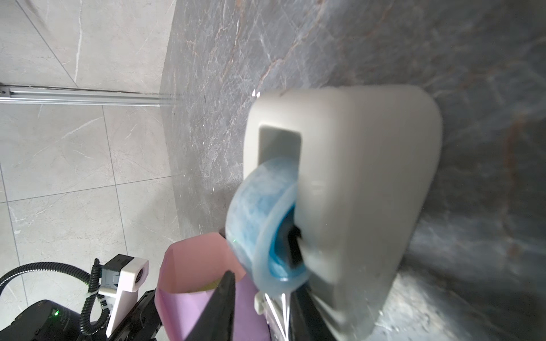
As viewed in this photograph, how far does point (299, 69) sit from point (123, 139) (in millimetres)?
785

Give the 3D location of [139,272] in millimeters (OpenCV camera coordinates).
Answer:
(-168, 131, 263)

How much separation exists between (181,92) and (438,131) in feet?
1.320

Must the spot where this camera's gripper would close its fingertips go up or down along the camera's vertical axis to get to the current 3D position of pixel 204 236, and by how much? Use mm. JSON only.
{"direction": "down", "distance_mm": 43}

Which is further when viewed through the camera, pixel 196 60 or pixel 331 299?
pixel 196 60

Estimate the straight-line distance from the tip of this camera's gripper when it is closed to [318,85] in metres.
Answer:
0.100

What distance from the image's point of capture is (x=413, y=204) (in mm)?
67

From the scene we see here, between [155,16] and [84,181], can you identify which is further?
[84,181]

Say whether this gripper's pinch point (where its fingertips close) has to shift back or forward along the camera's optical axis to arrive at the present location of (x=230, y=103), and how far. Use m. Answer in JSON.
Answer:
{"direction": "forward", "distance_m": 0.106}

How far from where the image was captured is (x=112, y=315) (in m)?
0.250

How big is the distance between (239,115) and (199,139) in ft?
0.497

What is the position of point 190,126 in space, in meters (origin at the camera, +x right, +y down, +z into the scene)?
(-0.129, -0.075, 0.349)

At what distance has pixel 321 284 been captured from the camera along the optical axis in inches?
2.65

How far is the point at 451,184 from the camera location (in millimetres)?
65

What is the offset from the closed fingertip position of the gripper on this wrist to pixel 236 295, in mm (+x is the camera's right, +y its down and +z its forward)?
(-22, 57, 82)

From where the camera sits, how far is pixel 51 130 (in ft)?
1.958

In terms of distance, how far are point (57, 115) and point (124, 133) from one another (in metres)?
0.178

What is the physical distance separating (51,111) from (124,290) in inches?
26.33

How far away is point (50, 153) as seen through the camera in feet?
1.946

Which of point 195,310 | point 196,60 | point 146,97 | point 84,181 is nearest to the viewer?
point 195,310

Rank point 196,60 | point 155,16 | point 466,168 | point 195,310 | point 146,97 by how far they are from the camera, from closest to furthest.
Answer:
point 466,168 → point 195,310 → point 196,60 → point 155,16 → point 146,97

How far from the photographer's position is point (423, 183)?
66 mm

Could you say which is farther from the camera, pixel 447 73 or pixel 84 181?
pixel 84 181

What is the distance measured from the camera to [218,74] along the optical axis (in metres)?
0.214

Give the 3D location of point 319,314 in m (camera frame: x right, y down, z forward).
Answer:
(0.020, 0.046, 0.065)

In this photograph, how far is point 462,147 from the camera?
62 millimetres

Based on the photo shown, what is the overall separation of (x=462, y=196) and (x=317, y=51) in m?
0.087
